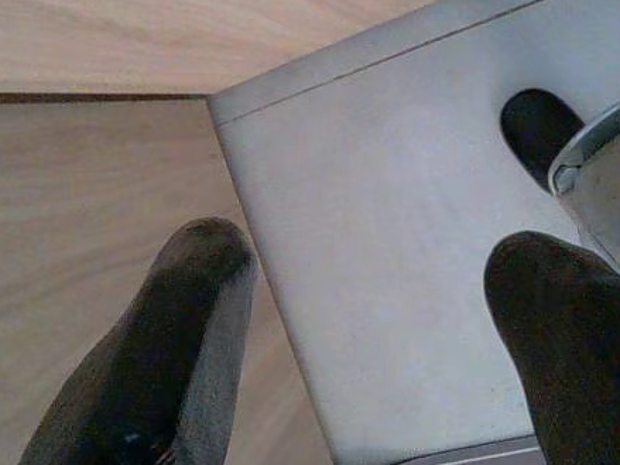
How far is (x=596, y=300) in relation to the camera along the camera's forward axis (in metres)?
0.072

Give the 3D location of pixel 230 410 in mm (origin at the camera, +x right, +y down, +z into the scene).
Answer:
(-11, 26, 84)

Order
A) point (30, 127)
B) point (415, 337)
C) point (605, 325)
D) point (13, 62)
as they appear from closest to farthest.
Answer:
1. point (605, 325)
2. point (13, 62)
3. point (30, 127)
4. point (415, 337)

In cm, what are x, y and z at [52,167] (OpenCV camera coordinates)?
(-19.6, -5.0, 44.6)

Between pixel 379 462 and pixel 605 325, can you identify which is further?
pixel 379 462

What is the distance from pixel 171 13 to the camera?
1.178 ft

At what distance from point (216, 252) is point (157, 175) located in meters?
0.506

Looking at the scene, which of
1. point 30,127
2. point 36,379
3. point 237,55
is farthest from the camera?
point 237,55

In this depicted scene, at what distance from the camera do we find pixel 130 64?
44.0cm

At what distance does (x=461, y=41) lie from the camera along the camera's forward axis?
60.3cm

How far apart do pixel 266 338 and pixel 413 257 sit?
20.3cm

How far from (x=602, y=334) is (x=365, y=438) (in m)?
0.747

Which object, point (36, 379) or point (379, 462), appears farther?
point (379, 462)

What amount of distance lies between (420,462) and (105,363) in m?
0.756

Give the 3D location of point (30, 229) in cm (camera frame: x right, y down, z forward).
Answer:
(-19.7, -0.2, 41.4)

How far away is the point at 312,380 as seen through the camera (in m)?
0.770

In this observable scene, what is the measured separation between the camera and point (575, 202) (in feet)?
0.930

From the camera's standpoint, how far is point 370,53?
0.639m

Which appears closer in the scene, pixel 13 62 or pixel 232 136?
pixel 13 62

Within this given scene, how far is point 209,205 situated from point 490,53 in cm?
35.0

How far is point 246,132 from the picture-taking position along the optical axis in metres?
0.716

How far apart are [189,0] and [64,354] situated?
25.6 cm

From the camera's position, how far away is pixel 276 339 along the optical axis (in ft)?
2.381
